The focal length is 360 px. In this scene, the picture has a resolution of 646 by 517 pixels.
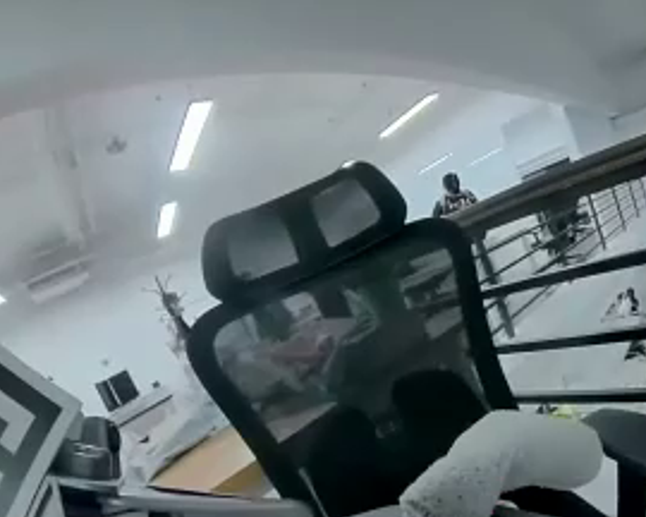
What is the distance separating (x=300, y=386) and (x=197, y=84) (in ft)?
11.421

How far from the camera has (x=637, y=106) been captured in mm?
4255

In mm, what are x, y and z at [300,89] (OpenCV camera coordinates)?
(-304, -1769, 3916)

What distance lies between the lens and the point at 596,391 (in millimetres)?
713

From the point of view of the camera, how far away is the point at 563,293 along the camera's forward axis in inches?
107.62

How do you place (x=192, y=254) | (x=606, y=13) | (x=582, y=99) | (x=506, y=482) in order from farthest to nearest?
(x=192, y=254), (x=582, y=99), (x=606, y=13), (x=506, y=482)

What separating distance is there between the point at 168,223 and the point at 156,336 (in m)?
1.463

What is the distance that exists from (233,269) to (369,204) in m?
0.255

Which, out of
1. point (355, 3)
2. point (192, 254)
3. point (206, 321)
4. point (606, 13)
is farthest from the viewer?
point (192, 254)

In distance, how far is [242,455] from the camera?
627 mm

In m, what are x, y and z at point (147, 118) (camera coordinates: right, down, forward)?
(-1.668, -1.298, 3.472)

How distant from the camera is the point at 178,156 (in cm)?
378.9

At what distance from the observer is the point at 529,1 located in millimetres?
2372

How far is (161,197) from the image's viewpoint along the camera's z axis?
4.632 m

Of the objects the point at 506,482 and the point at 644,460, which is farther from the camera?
the point at 644,460

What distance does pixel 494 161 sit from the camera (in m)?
4.752

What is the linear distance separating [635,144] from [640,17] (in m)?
4.217

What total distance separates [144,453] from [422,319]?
749 millimetres

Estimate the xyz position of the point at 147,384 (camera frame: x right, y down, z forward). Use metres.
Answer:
(-2.342, 1.502, 4.638)

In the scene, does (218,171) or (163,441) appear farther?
(218,171)

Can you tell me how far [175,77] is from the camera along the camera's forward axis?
1.695 metres

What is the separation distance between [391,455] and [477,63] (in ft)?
10.190
